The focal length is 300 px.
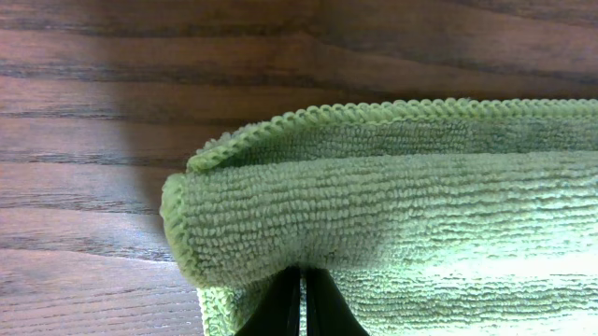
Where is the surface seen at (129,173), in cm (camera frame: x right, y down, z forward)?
(-4.2, 0.1, 7.4)

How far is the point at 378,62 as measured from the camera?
0.227 ft

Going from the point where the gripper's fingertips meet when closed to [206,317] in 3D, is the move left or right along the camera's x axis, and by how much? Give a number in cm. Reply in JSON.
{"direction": "left", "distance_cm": 2.8}

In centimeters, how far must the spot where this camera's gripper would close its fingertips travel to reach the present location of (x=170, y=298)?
4.1

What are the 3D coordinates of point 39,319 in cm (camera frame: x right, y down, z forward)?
(-8.1, 4.7, 9.3)

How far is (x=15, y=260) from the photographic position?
0.08 meters

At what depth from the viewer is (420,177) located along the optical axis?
2.78 inches

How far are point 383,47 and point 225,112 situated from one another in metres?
0.04

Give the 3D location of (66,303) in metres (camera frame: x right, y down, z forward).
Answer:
(-0.071, 0.041, 0.091)

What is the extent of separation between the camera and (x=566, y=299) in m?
0.10

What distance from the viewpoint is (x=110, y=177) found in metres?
0.07

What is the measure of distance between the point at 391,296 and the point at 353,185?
4.7 cm

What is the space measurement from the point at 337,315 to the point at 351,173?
0.100 ft

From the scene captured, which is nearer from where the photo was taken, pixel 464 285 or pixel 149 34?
pixel 149 34

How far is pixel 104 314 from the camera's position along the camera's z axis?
0.10m

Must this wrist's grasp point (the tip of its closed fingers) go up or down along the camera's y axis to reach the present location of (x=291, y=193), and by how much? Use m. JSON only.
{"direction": "up", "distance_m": 0.028}

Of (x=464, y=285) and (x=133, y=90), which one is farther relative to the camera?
(x=464, y=285)

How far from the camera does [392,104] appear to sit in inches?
2.82

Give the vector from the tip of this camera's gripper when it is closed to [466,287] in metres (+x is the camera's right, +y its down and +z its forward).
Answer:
(0.054, 0.005, 0.001)

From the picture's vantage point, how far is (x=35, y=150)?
6.8 centimetres

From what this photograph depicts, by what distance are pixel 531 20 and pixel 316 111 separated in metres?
0.05

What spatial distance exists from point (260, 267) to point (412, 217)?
38 mm

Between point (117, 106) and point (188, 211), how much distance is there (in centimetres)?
2.8

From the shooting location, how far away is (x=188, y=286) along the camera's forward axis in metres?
0.10
